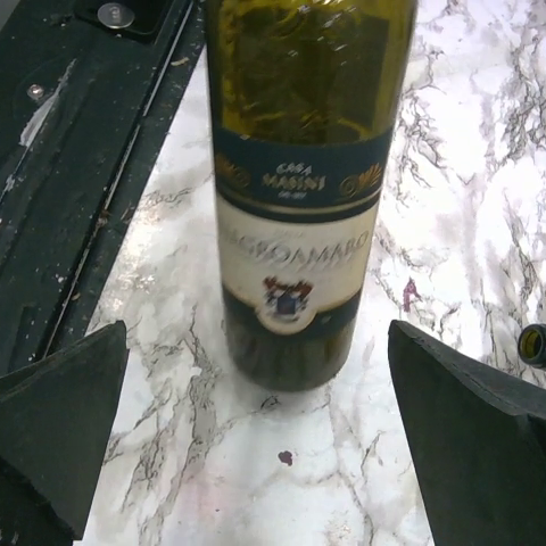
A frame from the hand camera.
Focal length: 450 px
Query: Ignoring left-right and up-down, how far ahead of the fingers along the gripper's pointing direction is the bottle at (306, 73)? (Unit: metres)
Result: around 0.06 m
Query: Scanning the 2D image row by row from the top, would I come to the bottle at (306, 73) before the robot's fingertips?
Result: yes
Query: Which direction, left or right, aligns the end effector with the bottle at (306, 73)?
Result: right
